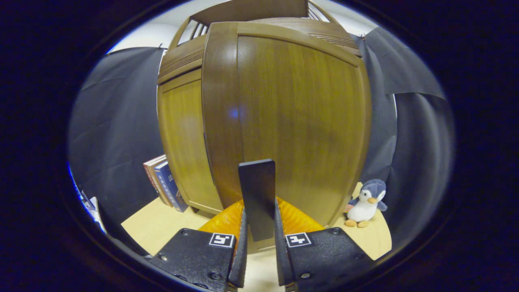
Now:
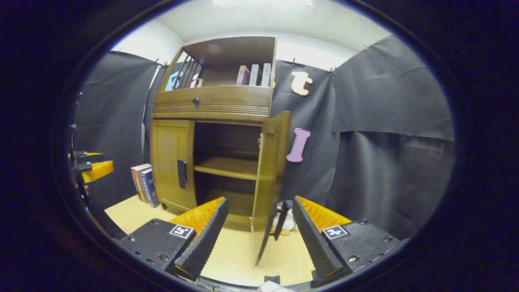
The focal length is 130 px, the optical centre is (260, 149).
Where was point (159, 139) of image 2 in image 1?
[170, 110]
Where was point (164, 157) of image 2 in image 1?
[182, 137]
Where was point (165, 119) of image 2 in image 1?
[176, 77]
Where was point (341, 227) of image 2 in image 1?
on the gripper
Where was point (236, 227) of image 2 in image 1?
hidden
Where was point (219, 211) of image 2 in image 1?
on the gripper
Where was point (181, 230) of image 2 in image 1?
on the gripper
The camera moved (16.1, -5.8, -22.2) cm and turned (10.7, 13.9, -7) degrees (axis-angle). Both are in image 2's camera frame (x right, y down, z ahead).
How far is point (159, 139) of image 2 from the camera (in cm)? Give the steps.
Match in image 1: (170, 110)
Lens distortion: too large to triangulate
Depth ~ 45.7 cm
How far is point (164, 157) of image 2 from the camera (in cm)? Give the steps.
Match in image 1: (182, 137)
Lens distortion: too large to triangulate
Depth ~ 47.0 cm
